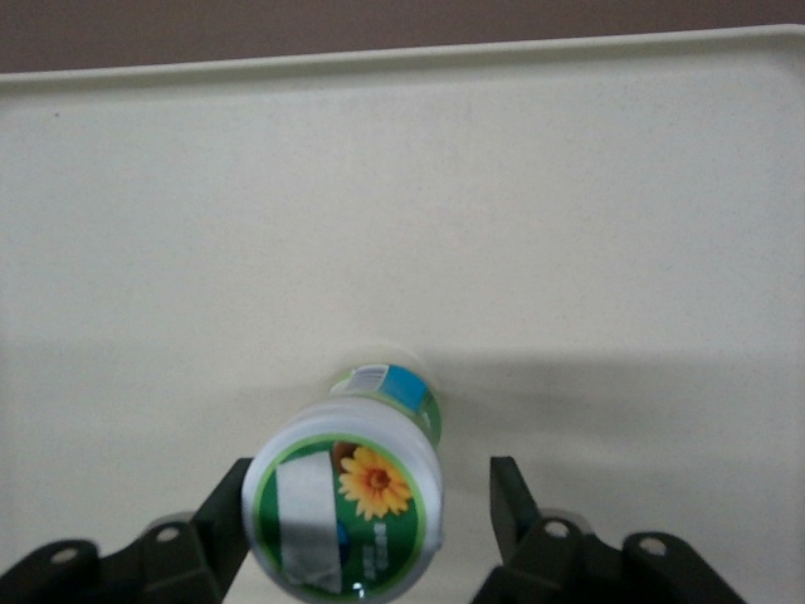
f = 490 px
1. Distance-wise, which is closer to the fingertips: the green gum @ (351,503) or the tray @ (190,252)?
the green gum
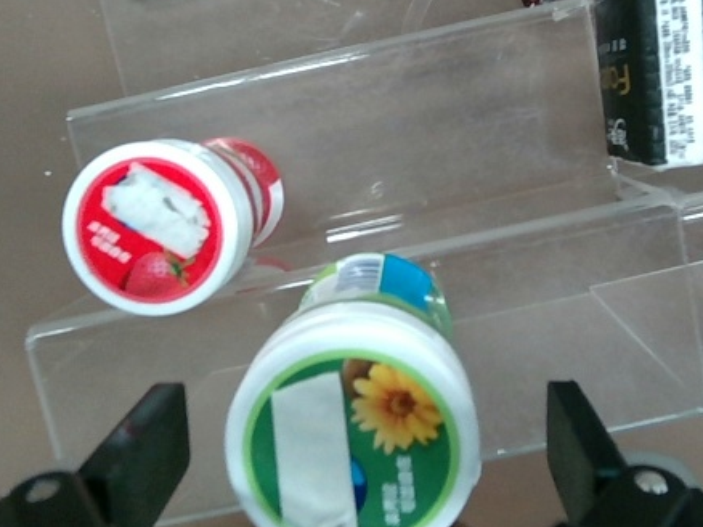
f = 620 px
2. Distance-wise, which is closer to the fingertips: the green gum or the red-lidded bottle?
the green gum
